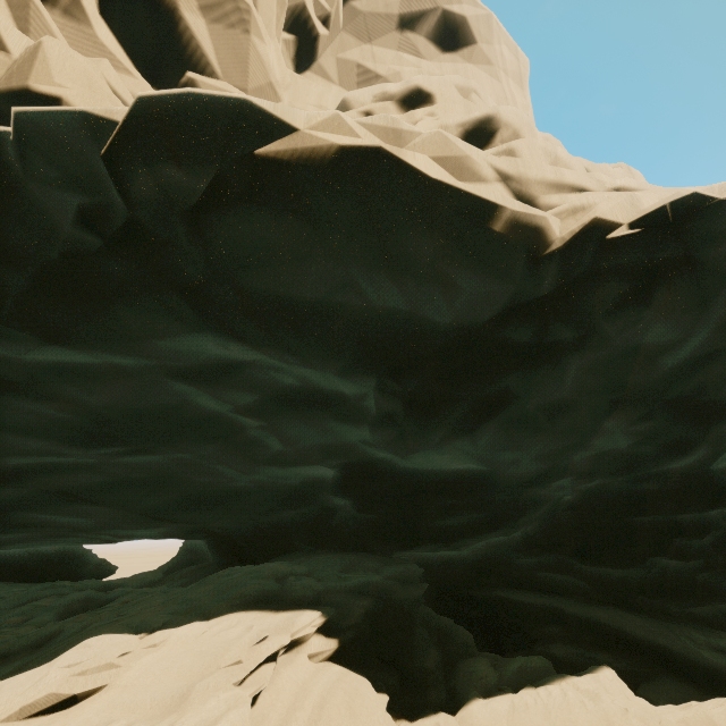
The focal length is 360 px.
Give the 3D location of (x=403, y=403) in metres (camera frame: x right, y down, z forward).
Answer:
(0.74, 0.74, 6.69)

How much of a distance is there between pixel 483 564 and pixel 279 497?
7.93m

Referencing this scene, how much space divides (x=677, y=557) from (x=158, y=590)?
13408mm

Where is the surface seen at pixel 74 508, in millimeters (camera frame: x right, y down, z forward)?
(-6474, 3269, 8141)

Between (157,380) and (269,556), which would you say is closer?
(157,380)

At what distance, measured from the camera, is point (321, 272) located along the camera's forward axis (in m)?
5.04

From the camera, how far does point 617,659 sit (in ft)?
30.4

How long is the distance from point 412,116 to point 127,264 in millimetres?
6438

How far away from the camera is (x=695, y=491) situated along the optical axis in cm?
858

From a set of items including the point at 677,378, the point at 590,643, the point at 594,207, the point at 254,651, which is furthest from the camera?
the point at 590,643

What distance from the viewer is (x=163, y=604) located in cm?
627

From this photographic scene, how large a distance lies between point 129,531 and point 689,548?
49.1 ft

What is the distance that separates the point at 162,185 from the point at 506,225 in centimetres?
445

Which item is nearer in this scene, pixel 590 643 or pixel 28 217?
pixel 28 217

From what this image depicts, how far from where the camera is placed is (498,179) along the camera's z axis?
5.80 meters

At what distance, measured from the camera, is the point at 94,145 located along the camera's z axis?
377cm

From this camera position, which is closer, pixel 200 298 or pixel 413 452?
pixel 200 298

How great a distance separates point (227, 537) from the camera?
11180 mm

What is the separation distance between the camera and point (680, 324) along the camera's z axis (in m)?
5.89

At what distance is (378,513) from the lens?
966 cm

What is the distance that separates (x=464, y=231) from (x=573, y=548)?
1027 cm

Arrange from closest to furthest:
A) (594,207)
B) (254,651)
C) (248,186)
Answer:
(248,186), (254,651), (594,207)

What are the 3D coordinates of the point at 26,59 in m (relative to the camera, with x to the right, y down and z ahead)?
(-8.42, -7.60, 9.09)
